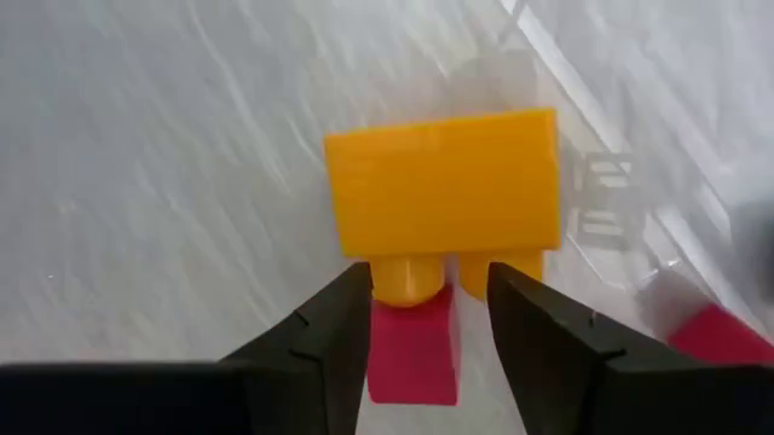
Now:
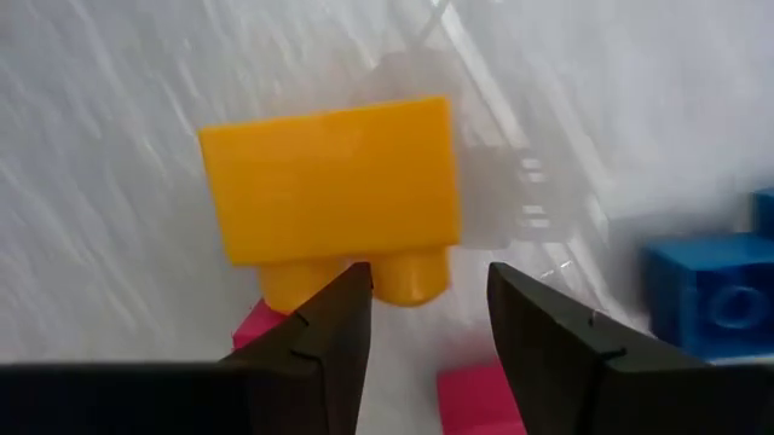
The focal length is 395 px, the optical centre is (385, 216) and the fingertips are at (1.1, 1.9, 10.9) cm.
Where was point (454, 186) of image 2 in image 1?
[553, 190]
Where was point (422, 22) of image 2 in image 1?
[498, 27]
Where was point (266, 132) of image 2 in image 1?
[379, 142]
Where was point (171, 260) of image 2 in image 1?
[292, 257]
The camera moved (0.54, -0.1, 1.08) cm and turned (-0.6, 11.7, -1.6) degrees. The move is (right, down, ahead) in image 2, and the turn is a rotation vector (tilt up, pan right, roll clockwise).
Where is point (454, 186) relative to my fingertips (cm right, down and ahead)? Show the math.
Same point in image 1: (553, 190)
Lens distortion: small, but the shift is too small to rely on once the turn is undone
Estimated depth ≈ 9.9 cm
Right of the camera = (x − centre x) × depth / focal length = (454 − 385) × 9.9 / 395 = 1.7 cm
Down from the camera = (y − centre y) × depth / focal length = (186 − 216) × 9.9 / 395 = -0.8 cm
Offset = (right, down, depth) − fingertips = (1.7, -0.8, 9.9) − (1.1, 1.9, 10.9) = (0.6, -2.7, -1.0) cm
If I closed now, would that point be between the fingertips? no
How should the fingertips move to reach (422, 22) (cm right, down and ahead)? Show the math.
Same point in image 1: (498, 27)
Lens distortion: small
Corrected for the turn = (498, 27) rotated by (0.6, -11.7, 1.6) degrees = (420, 31)
Parallax in y = 31 − 22 = 9 px, too small to triangulate
Estimated depth ≈ 11.9 cm
Right of the camera = (x − centre x) × depth / focal length = (422 − 385) × 11.9 / 395 = 1.1 cm
Down from the camera = (y − centre y) × depth / focal length = (22 − 216) × 11.9 / 395 = -5.8 cm
Offset = (right, down, depth) − fingertips = (1.1, -5.8, 11.9) − (1.1, 1.9, 10.9) = (0.0, -7.7, 1.0) cm
If I closed now, would that point be between the fingertips? no
